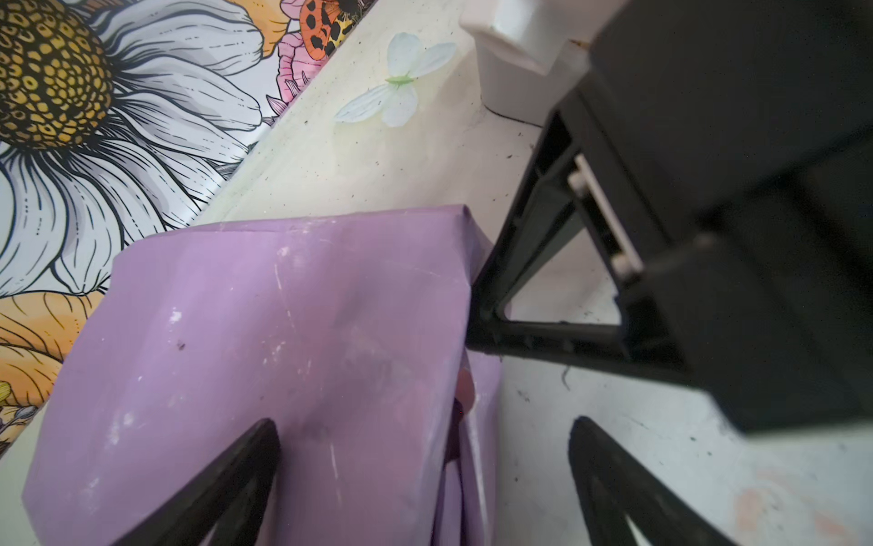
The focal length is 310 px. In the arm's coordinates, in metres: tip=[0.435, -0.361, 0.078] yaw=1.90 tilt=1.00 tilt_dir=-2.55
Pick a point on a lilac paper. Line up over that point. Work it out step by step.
Lilac paper: pixel (301, 323)
Going straight down, the gripper lands at: (423, 440)
Error right in the picture ≈ -0.045 m
Error up in the picture ≈ 0.038 m
Picture right, in the arm's axes = (cos(yaw), sin(yaw)) = (cos(1.90), sin(1.90)) = (-0.323, 0.946)
Picture up, in the arm's axes = (-sin(yaw), cos(yaw)) = (-0.946, -0.323)
Move = error right * picture right + error up * picture up = -0.045 * (-0.323, 0.946) + 0.038 * (-0.946, -0.323) = (-0.021, -0.055) m
New position = tip + move = (0.435, -0.361) + (-0.021, -0.055) = (0.414, -0.416) m
Distance to move = sqrt((-0.021)^2 + (-0.055)^2) = 0.059 m
Lined up to begin with (within 0.02 m)? 0.059 >= 0.02, so no
